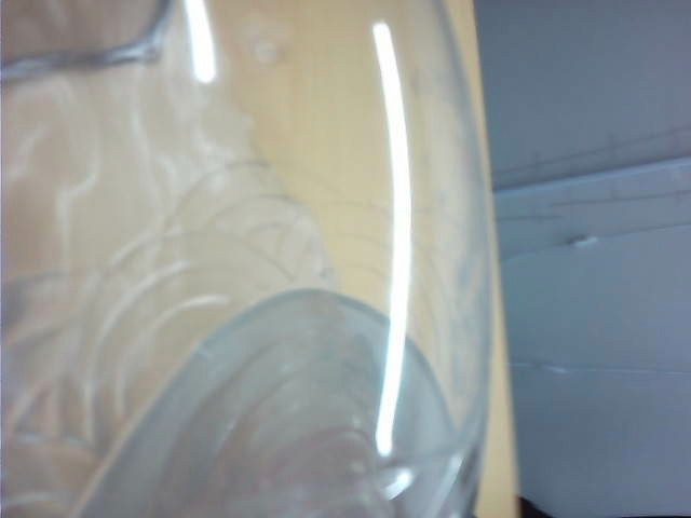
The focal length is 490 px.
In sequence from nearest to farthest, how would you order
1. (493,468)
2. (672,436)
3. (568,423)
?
(493,468) → (672,436) → (568,423)

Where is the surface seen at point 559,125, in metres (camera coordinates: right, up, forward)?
(0.706, 0.447, 1.674)

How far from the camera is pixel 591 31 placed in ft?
5.310

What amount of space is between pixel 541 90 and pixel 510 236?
517 millimetres

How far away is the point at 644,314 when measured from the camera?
5.015 ft

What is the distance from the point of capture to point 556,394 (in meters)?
1.658

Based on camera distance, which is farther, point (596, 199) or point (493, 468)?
point (596, 199)

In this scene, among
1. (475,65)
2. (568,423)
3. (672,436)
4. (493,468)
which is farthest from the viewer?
(568,423)

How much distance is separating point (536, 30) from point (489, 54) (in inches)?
6.71

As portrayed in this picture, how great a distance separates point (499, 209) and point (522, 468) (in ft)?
2.989

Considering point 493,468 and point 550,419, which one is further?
point 550,419

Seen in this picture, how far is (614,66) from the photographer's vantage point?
1580 mm

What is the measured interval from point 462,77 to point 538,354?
4.471 feet

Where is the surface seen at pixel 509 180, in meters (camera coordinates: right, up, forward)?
(0.565, 0.275, 1.766)

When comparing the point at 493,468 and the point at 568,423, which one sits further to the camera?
the point at 568,423

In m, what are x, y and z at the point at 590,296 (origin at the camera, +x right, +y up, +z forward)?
(0.778, -0.127, 1.611)

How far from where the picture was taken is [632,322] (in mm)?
1544

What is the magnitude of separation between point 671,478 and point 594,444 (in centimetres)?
22.3

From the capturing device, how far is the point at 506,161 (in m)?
1.772

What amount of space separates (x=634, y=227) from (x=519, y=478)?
0.931 metres

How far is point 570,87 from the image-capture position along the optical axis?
1.655 metres

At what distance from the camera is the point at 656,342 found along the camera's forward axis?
1.509 metres

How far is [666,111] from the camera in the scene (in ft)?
4.922
